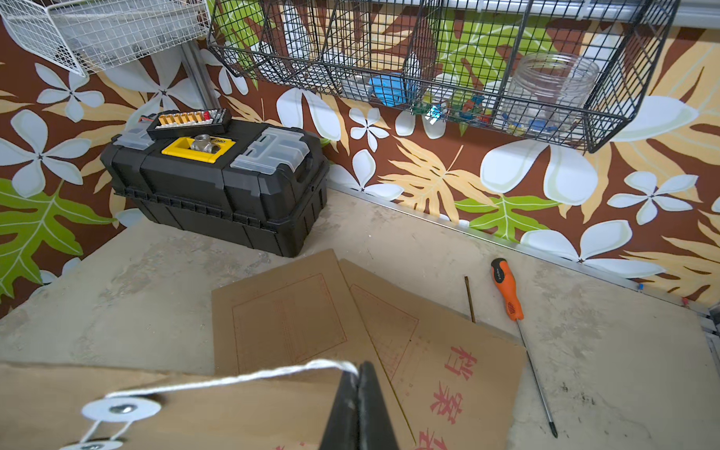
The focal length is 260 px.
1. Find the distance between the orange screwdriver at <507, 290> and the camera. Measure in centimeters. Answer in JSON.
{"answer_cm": 46.9}
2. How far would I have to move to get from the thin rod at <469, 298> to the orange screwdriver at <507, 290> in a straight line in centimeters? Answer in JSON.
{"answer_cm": 6.7}
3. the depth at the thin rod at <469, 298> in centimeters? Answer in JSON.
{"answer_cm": 46.9}
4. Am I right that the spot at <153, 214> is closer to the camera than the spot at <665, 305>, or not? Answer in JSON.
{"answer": false}
